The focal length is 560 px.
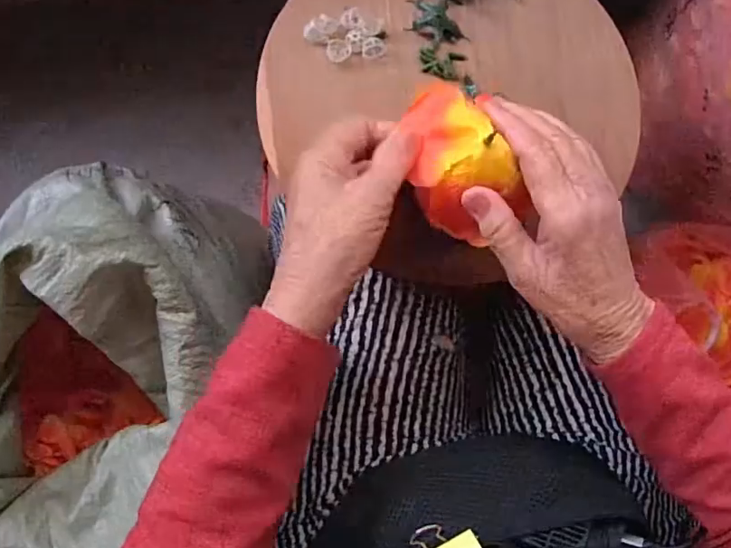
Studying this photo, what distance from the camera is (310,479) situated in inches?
14.59

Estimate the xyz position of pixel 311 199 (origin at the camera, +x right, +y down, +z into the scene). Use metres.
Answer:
(-0.028, -0.039, 0.287)

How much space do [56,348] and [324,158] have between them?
47.4 centimetres

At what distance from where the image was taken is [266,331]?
276 mm

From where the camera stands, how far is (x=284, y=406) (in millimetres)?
276

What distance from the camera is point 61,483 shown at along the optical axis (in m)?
0.51

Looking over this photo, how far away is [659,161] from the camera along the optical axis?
609 mm

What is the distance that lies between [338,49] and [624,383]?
0.29 meters

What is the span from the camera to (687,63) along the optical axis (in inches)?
19.01

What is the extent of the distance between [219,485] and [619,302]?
23.2 cm

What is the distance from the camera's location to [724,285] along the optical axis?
575mm

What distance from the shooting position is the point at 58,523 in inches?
18.57

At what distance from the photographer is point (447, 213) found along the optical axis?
0.30 meters

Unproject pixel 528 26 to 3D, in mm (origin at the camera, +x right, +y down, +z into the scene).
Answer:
(122, -190, 381)

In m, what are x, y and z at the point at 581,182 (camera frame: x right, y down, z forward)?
(0.113, -0.049, 0.274)
